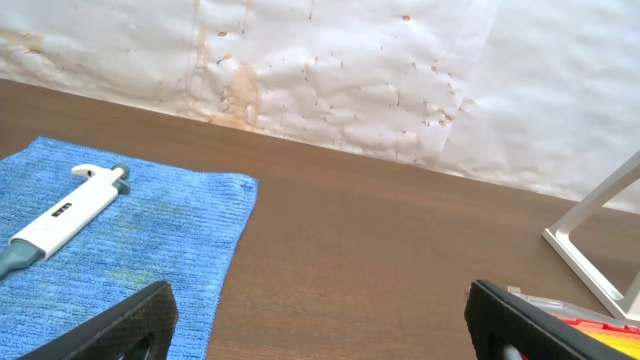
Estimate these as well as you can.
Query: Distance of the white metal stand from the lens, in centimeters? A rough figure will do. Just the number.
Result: 37
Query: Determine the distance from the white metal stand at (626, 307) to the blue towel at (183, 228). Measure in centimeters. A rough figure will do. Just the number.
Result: 51
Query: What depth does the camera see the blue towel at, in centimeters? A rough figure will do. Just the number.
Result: 34
